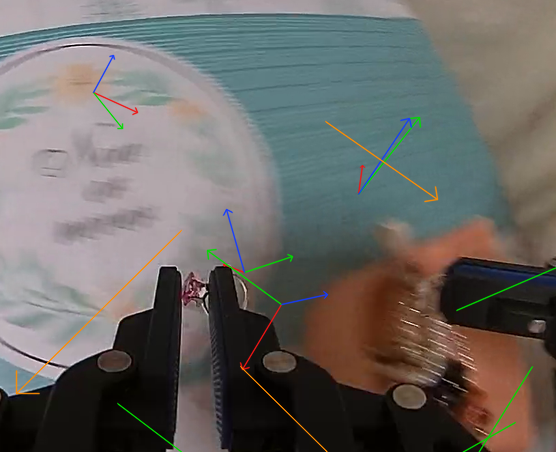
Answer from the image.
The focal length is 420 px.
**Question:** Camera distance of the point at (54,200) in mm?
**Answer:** 192 millimeters

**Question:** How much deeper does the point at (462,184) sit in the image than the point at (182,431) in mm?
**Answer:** 143 millimeters

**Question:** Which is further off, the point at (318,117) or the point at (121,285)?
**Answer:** The point at (318,117)

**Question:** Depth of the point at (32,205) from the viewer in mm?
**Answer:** 186 millimeters

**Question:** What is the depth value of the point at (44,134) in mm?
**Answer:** 198 millimeters

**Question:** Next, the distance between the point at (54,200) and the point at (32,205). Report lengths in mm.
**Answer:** 12 millimeters

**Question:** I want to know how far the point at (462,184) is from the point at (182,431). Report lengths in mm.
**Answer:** 280 millimeters

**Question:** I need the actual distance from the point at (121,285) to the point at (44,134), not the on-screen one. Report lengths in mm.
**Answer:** 94 millimeters

